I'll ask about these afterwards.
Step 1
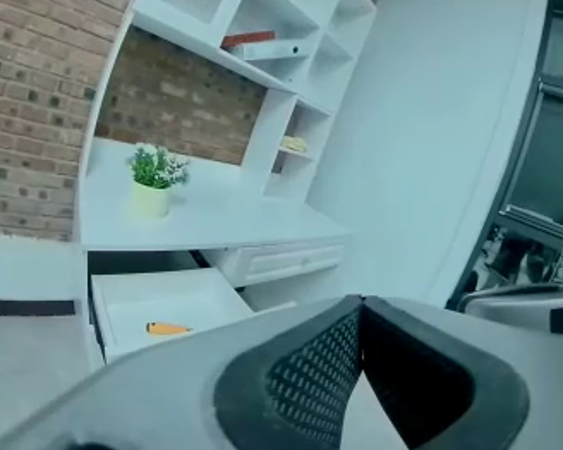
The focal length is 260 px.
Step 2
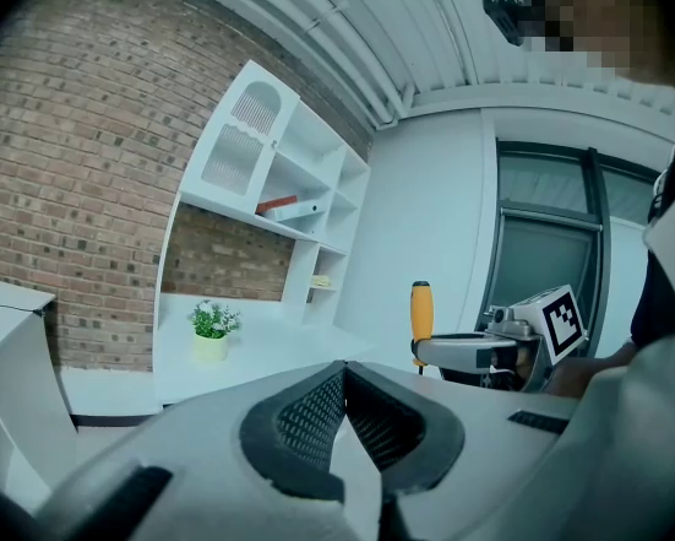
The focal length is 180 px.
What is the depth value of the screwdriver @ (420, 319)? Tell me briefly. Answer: It's roughly 19 centimeters from the lens.
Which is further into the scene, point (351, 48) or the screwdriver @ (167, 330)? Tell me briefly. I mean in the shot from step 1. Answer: The farther one is point (351, 48).
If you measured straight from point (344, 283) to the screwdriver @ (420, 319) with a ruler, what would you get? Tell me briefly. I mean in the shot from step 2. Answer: Roughly 137 centimeters in a straight line.
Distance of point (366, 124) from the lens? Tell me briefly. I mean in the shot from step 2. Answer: About 155 centimeters.
